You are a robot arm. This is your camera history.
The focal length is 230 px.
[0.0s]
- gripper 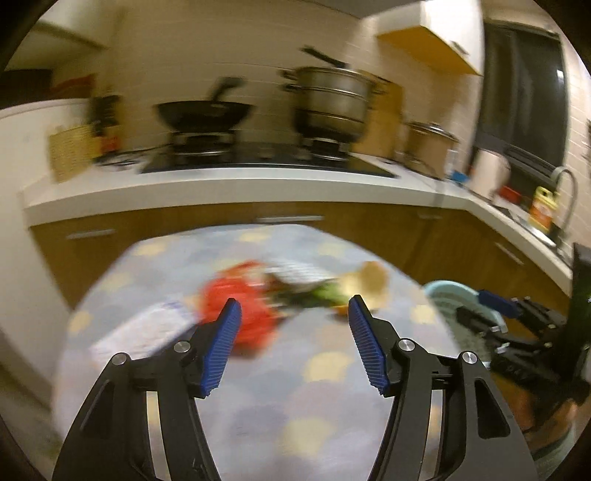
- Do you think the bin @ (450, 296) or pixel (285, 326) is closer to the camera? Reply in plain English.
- Weighing the bin @ (450, 296) against pixel (285, 326) for camera distance, the nearer is pixel (285, 326).
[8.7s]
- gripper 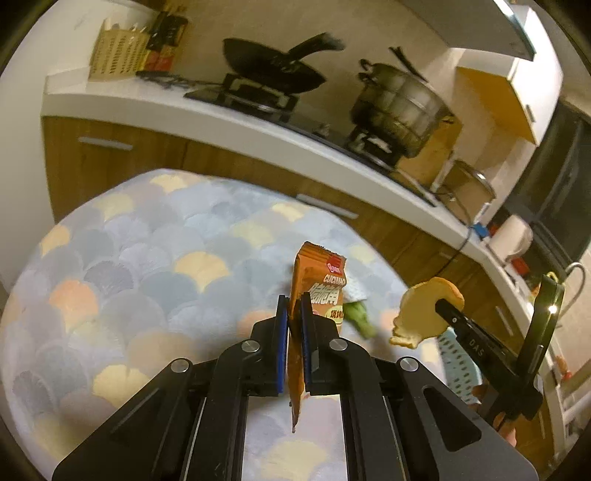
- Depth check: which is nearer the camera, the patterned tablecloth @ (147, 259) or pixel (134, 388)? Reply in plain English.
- Of the two, the patterned tablecloth @ (147, 259) and pixel (134, 388), the one nearest the camera is pixel (134, 388).
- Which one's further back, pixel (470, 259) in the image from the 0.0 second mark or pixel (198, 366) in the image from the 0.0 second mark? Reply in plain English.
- Of pixel (470, 259) in the image from the 0.0 second mark and pixel (198, 366) in the image from the 0.0 second mark, the one sitting further away is pixel (470, 259) in the image from the 0.0 second mark.
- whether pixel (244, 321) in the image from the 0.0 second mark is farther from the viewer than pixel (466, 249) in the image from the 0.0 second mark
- no
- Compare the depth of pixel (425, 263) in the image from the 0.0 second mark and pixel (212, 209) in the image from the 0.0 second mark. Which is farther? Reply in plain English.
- Comparing pixel (425, 263) in the image from the 0.0 second mark with pixel (212, 209) in the image from the 0.0 second mark, the object at greater depth is pixel (425, 263) in the image from the 0.0 second mark.
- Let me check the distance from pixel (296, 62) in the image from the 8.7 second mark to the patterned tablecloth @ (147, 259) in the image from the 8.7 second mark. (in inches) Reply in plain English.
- As the crow flies, pixel (296, 62) in the image from the 8.7 second mark to the patterned tablecloth @ (147, 259) in the image from the 8.7 second mark is 19.0 inches.
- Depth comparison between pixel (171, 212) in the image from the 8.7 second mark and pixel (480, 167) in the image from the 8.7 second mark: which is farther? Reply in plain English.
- Between pixel (171, 212) in the image from the 8.7 second mark and pixel (480, 167) in the image from the 8.7 second mark, the more distant from the lens is pixel (480, 167) in the image from the 8.7 second mark.
